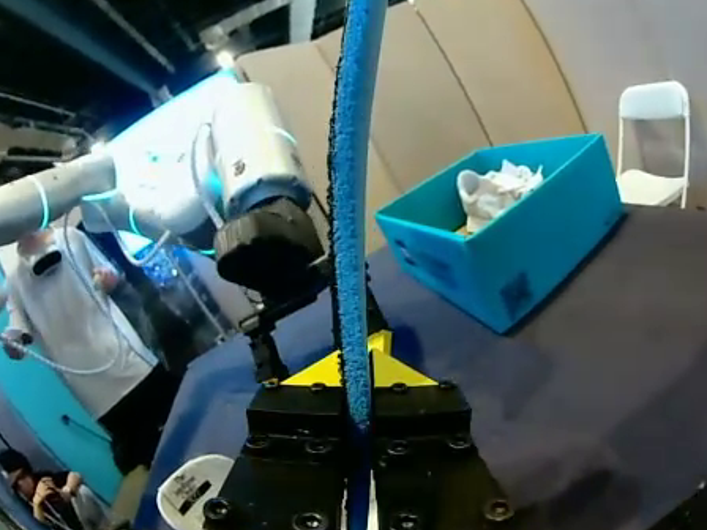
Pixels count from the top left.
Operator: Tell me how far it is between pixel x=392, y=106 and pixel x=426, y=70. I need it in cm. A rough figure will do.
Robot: 40 centimeters
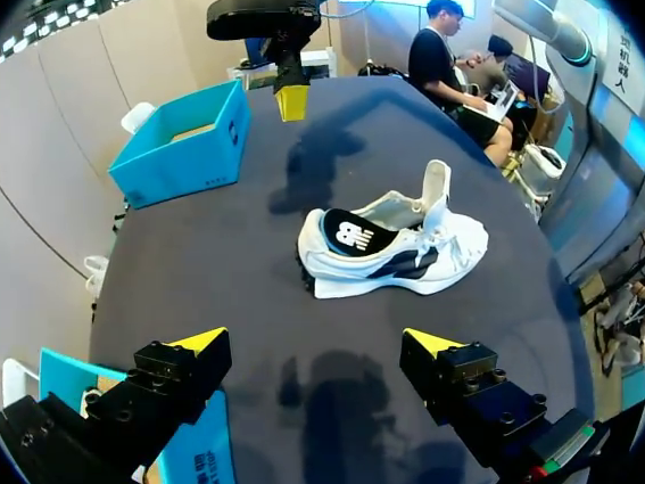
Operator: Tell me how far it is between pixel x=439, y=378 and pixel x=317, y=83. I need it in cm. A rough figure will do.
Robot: 105 centimeters
